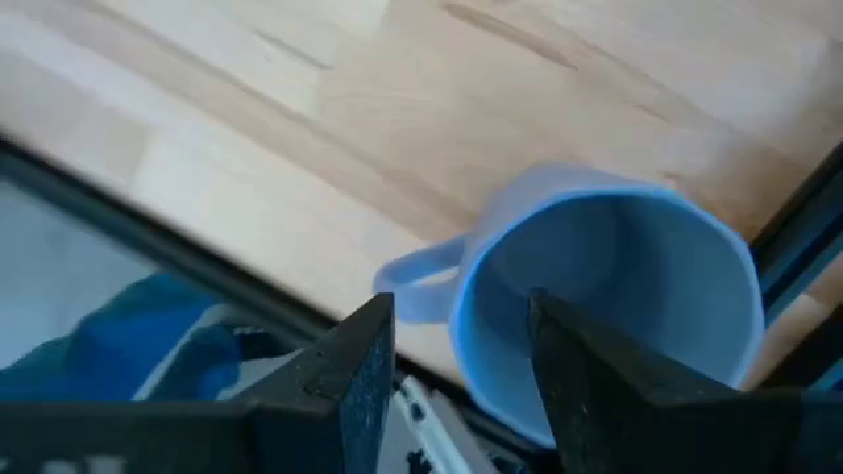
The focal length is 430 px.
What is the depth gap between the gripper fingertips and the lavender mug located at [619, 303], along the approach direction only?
8.3cm

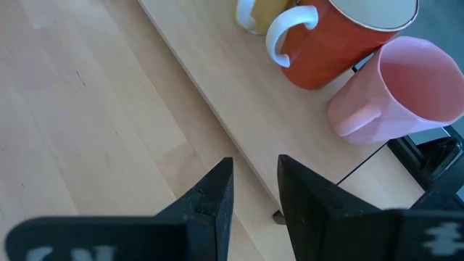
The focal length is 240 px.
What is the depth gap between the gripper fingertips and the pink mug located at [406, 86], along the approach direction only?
15.2cm

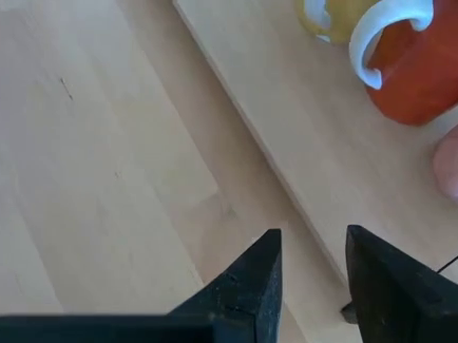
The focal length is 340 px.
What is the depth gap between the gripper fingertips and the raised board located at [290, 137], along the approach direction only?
17.0cm

